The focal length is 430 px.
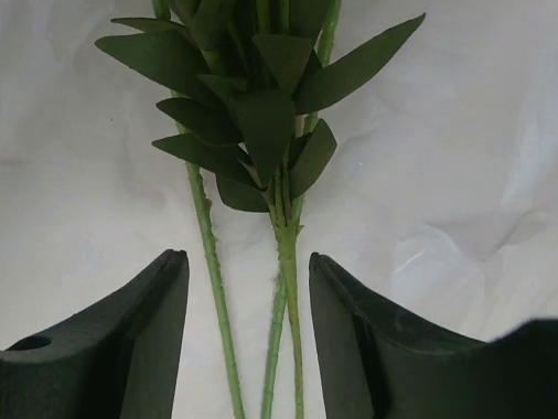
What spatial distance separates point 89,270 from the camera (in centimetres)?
17.3

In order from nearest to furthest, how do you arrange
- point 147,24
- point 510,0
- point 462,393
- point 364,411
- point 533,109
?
point 462,393
point 364,411
point 147,24
point 510,0
point 533,109

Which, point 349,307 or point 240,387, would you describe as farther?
point 240,387

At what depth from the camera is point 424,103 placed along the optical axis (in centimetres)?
16.3

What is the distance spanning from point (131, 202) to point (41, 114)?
0.04m

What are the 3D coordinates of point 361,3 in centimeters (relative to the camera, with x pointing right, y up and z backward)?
(2.6, 6.6, -14.0)

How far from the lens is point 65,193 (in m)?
0.15

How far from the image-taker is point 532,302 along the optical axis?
0.767ft

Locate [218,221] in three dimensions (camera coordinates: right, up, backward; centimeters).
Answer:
(-2.4, -0.5, -17.1)

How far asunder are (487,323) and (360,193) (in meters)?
0.12

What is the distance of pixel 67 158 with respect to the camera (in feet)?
0.48

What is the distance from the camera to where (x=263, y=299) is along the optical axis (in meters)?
0.20

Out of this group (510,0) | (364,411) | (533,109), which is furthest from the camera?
(533,109)

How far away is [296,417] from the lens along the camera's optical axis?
25.0cm

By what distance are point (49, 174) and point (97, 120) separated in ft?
0.09

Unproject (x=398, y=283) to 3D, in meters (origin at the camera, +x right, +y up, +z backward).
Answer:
(0.057, -0.035, -0.209)

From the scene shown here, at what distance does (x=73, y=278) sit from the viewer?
17.3 centimetres

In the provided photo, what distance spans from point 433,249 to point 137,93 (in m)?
0.14

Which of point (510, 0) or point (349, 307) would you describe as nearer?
point (349, 307)

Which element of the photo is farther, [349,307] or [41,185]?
[41,185]

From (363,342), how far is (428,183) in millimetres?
117

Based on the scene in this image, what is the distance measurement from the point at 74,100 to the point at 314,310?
10.3cm

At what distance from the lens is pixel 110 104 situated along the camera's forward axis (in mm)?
141
